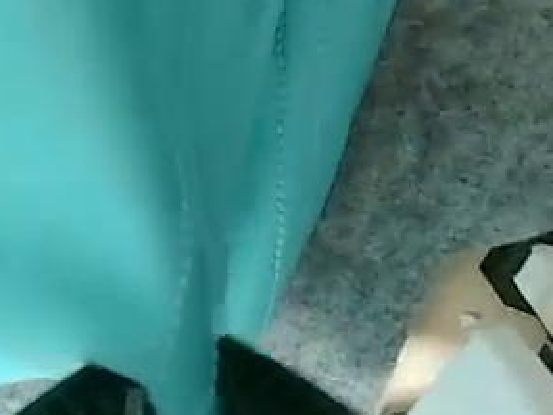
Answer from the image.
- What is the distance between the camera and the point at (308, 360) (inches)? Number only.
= 7.6
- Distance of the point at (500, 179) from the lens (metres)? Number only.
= 0.181
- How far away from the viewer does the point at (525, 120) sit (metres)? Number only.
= 0.176
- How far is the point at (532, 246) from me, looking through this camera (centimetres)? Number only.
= 18.5
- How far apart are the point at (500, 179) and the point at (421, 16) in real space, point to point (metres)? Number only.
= 0.039
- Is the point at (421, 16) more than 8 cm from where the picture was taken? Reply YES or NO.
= YES
